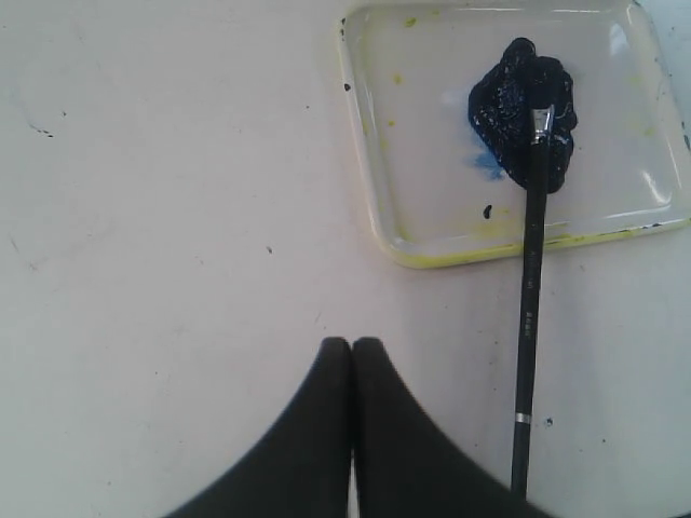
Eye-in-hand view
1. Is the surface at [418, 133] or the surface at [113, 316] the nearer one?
For the surface at [418, 133] versus the surface at [113, 316], closer to the camera is the surface at [113, 316].
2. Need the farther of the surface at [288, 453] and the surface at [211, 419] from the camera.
Of the surface at [288, 453] and the surface at [211, 419], the one farther from the camera is the surface at [211, 419].
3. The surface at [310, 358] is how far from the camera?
The surface at [310, 358] has a depth from the camera of 12 inches.
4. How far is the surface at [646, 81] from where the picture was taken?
The camera is separated from the surface at [646, 81] by 17 inches.
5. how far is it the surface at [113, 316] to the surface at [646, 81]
The surface at [646, 81] lies at a distance from the surface at [113, 316] of about 16 inches.
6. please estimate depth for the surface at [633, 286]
The distance from the camera to the surface at [633, 286] is 15 inches.
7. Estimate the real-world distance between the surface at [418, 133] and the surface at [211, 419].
Between the surface at [418, 133] and the surface at [211, 419], the distance is 9 inches.
